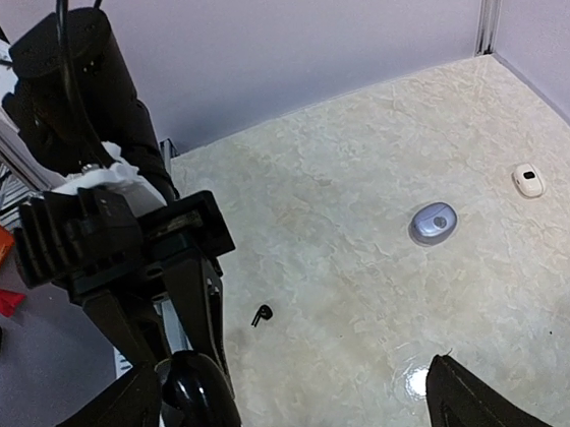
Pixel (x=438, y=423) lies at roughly 0.083 m from the camera.
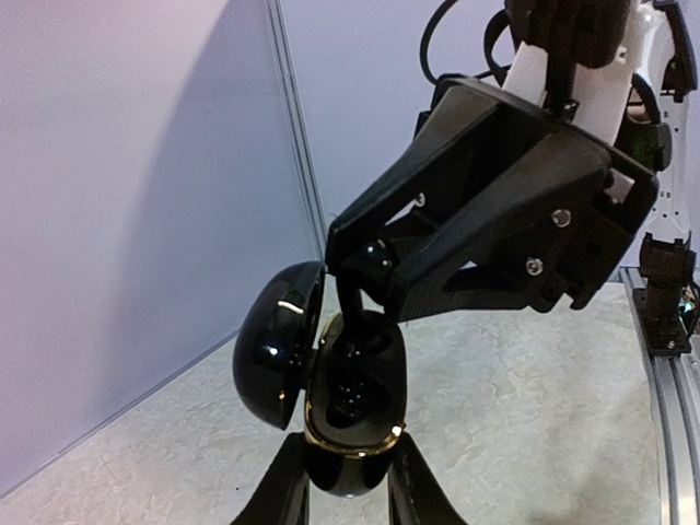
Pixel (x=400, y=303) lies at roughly 0.086 m from the camera.
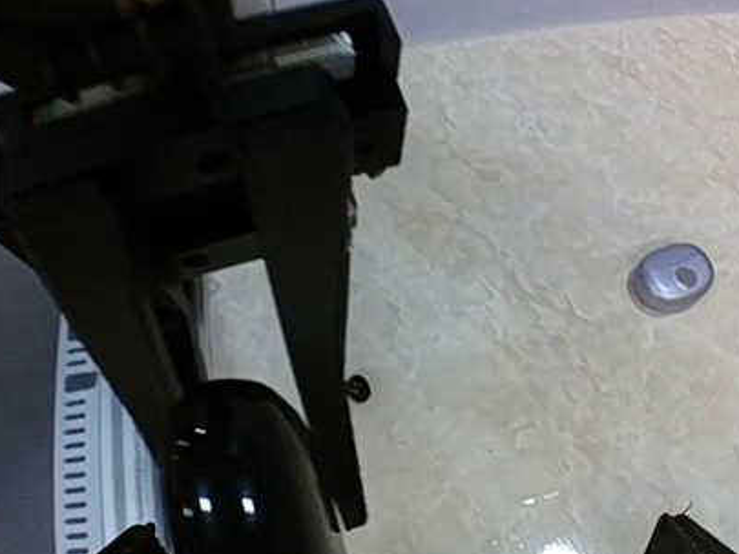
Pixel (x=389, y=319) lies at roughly 0.441 m from the camera.
